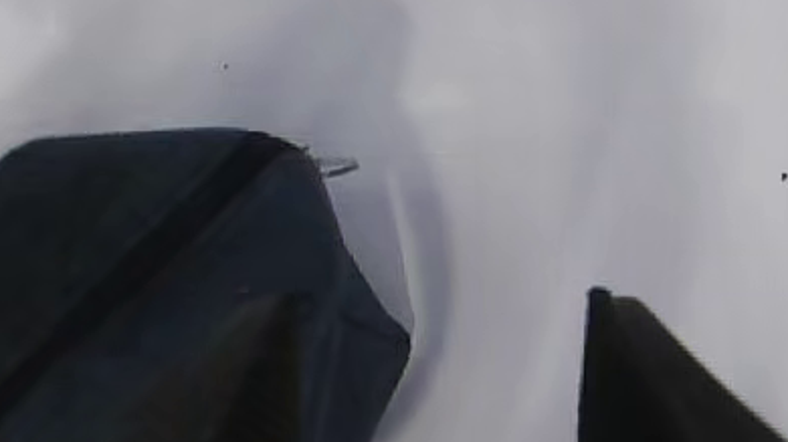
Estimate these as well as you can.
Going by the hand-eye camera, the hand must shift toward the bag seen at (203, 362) up.
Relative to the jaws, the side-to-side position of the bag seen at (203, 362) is 2.4 centimetres left.
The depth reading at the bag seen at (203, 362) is 10.0 centimetres.
